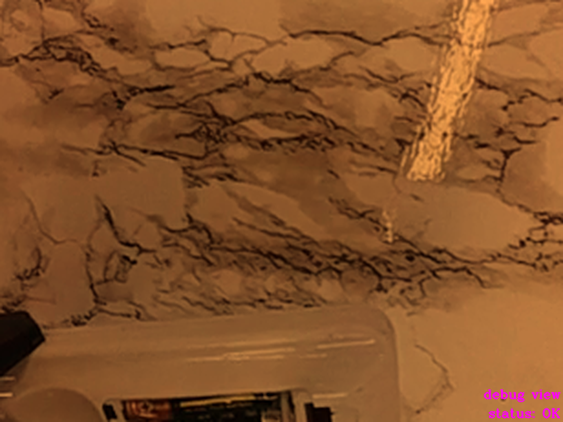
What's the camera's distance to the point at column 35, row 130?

0.277 m

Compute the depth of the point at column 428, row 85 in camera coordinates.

0.240 m

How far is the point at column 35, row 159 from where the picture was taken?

0.277 m

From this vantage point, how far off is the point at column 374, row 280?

0.246 m

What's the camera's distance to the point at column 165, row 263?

0.264 m

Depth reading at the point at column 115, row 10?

0.268 m

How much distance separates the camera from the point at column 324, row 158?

0.249 m

